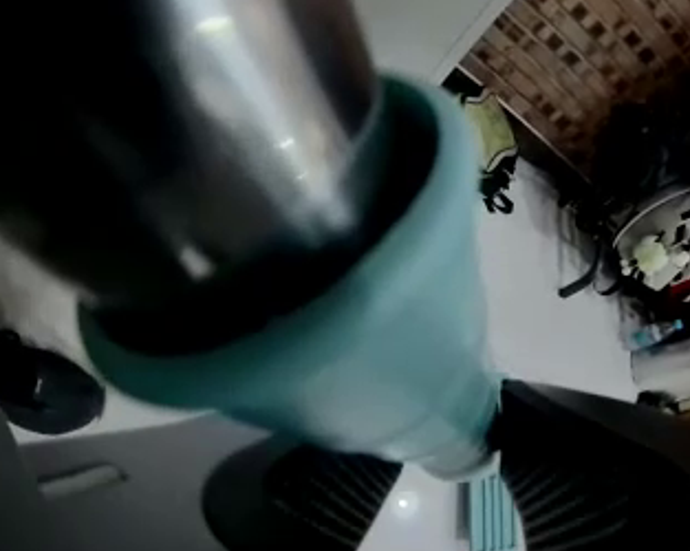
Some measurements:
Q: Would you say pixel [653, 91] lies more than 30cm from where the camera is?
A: yep
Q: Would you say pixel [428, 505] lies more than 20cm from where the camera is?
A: yep
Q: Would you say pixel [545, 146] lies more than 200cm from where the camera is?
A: nope
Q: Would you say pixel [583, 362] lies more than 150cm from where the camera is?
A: nope
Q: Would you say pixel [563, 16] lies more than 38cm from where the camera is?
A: yep
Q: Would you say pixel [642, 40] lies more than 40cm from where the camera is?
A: yep
